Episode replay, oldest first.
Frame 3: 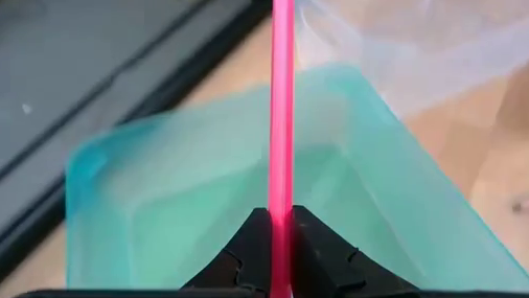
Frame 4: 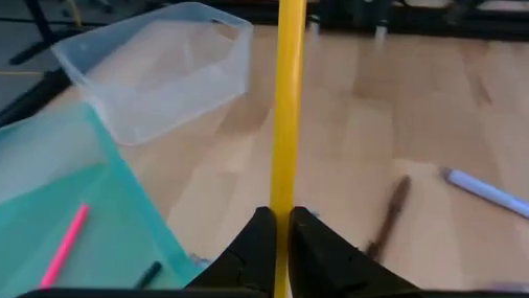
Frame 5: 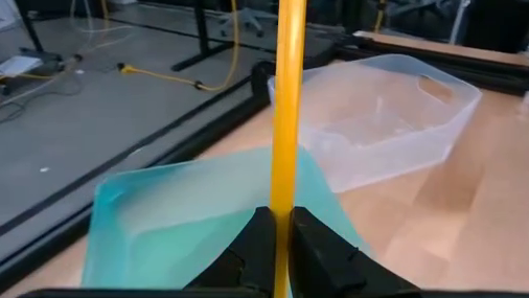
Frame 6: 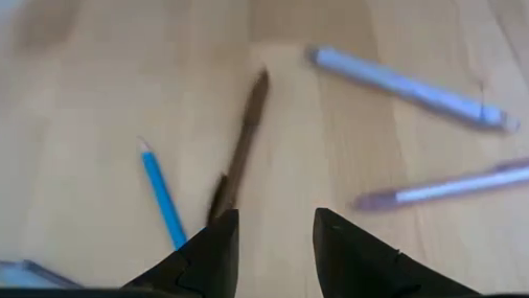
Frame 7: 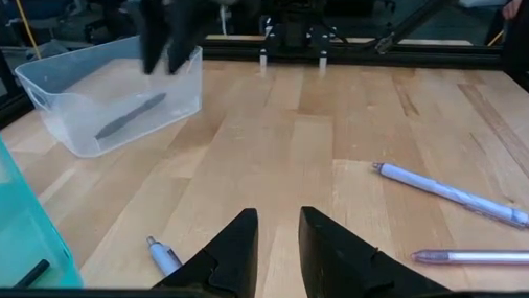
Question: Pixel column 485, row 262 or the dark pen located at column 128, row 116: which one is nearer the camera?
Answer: Pixel column 485, row 262

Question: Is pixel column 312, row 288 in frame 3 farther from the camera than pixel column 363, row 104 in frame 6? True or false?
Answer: False

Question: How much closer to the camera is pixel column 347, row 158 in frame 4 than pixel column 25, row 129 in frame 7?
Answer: 3.4 in

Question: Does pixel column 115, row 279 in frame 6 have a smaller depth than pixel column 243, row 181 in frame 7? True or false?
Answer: True

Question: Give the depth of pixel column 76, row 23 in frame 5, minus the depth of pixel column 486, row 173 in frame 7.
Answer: 152.6 in

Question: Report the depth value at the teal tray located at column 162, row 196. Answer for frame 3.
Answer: 9.8 in

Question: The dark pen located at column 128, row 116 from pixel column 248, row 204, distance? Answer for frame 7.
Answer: 7.2 in

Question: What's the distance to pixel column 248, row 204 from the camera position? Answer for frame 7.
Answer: 12.1 in

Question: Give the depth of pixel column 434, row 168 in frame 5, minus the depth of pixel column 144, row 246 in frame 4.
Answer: 4.9 in

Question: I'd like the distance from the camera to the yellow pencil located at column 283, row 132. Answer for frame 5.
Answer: 3.6 in

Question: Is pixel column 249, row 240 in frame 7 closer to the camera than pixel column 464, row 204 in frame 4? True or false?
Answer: True

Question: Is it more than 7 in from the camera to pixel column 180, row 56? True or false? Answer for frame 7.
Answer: True

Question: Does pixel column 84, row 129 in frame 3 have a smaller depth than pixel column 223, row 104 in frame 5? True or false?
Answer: True

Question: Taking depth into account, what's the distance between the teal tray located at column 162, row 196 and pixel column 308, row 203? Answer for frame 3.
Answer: 4.2 in

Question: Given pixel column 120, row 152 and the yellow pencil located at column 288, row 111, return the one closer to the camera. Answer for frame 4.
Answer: The yellow pencil located at column 288, row 111

